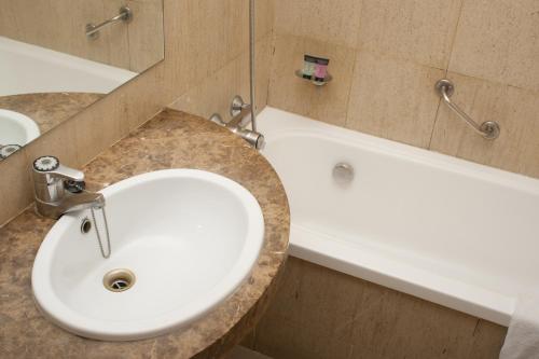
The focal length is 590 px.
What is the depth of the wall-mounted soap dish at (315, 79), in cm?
223.0
